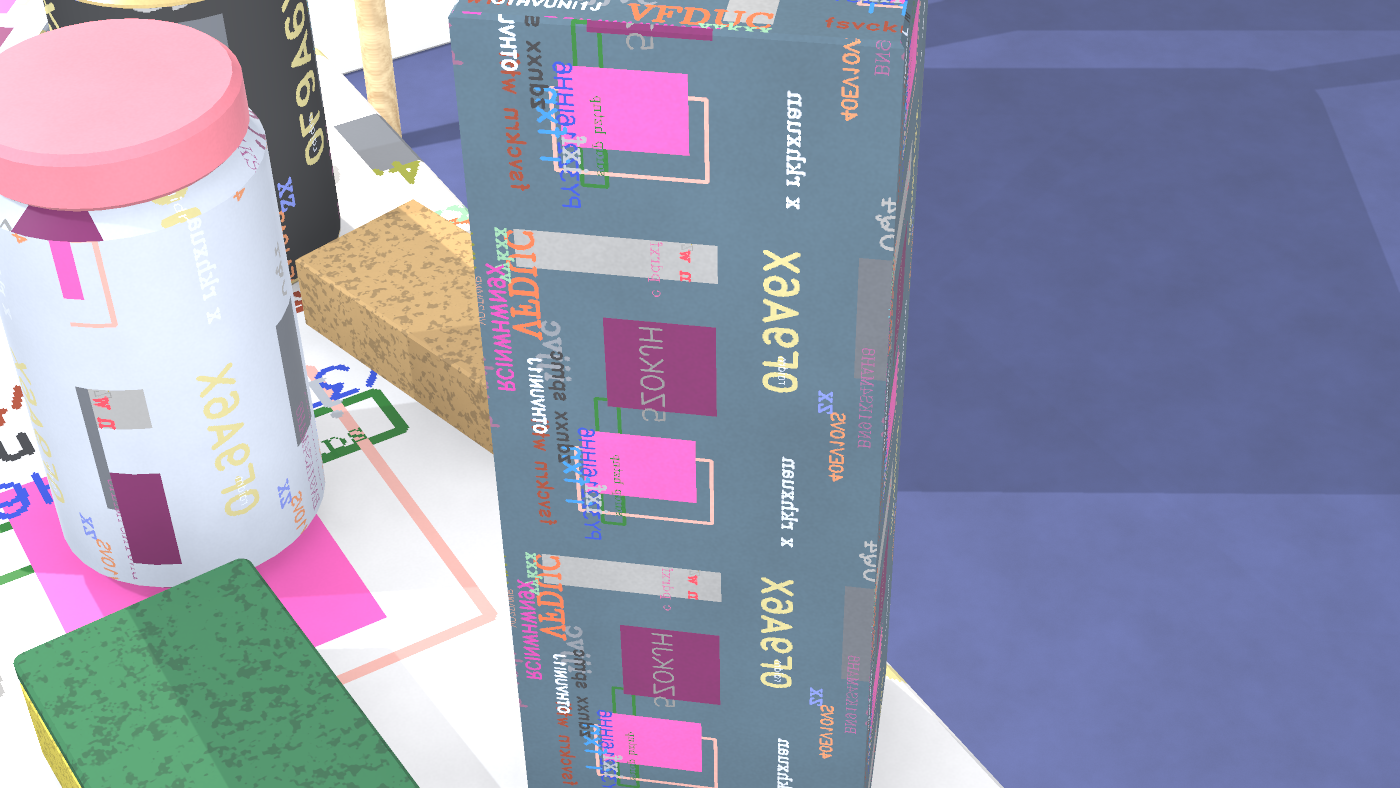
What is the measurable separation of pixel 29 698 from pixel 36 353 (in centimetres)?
8.1

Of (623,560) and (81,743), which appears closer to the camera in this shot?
(623,560)

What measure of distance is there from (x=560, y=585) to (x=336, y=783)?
73 mm

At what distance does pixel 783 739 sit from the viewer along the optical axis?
0.43 meters

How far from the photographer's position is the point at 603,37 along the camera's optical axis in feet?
1.08

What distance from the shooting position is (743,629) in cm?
40.9

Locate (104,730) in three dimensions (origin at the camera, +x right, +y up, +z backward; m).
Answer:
(-0.132, -0.074, -0.451)

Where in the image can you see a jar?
(152, 301)

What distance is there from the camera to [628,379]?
373 millimetres

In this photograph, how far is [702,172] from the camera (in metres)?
0.34

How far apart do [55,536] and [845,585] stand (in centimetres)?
25.2

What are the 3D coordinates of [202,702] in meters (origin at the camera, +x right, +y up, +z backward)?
(-0.111, -0.069, -0.457)

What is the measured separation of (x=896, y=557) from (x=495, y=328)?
1.18m

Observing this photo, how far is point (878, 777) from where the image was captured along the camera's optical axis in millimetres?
480

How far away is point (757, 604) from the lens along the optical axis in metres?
0.40

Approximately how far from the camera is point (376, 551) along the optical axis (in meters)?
0.54

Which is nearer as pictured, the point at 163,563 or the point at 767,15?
the point at 767,15

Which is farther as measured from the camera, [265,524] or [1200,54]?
[1200,54]
